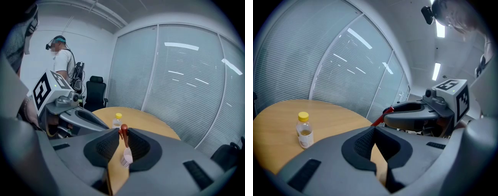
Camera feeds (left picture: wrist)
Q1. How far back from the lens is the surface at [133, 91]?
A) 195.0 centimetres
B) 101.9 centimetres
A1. B

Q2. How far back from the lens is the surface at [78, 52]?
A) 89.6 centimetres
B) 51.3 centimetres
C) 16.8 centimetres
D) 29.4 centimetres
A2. A

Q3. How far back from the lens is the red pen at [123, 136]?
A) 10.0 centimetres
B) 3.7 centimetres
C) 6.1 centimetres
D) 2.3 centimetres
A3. A

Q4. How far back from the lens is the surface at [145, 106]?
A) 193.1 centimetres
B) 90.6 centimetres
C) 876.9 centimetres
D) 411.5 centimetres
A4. B

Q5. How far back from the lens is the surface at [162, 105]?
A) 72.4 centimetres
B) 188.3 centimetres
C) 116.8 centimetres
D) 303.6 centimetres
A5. A

